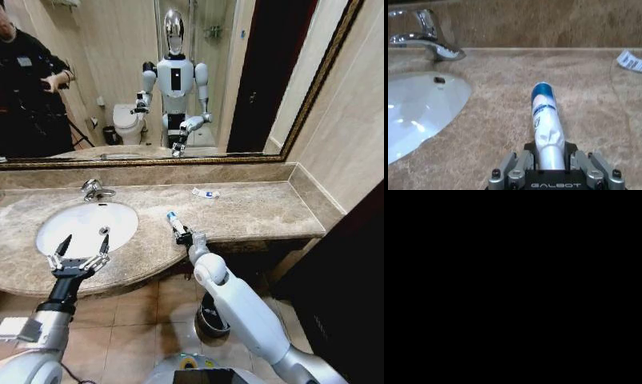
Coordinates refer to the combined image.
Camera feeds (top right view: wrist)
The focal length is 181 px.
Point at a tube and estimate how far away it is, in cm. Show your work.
Location: (545, 118)
Endpoints: (534, 127), (561, 124)
Span in the image = √((561 - 534)² + (127 - 124)²) = 27 px
Actual span ≈ 3.3 cm
Depth = focal length · actual span / span in the image = 181 · 3.3 / 27 = 22.1 cm
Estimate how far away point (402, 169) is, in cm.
24.2
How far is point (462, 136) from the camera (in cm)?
28.1
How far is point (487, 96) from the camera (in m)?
0.363
